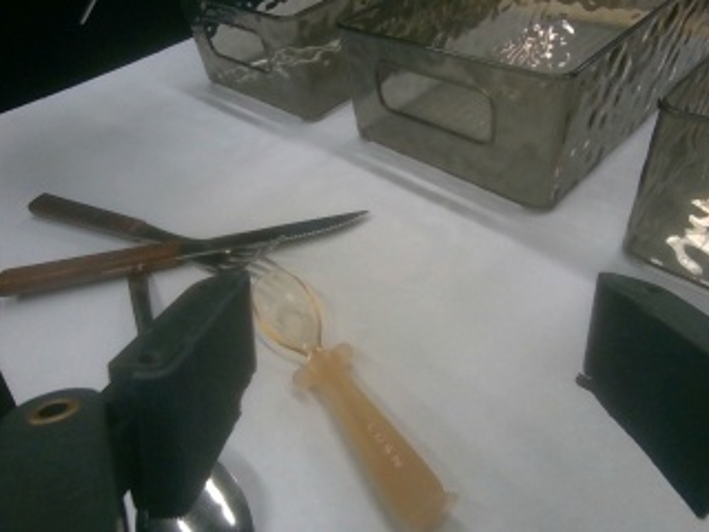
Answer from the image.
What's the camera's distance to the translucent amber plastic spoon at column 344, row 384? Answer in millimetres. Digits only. 194
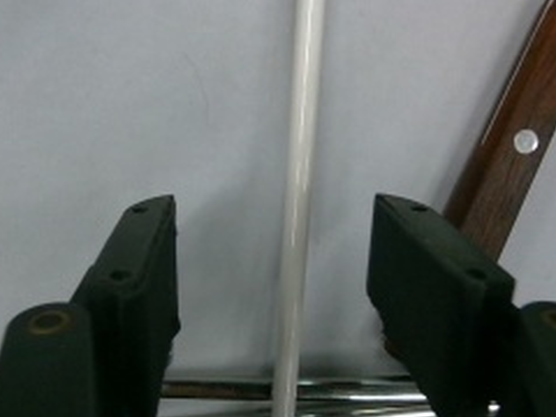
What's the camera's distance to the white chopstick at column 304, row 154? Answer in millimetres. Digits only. 129
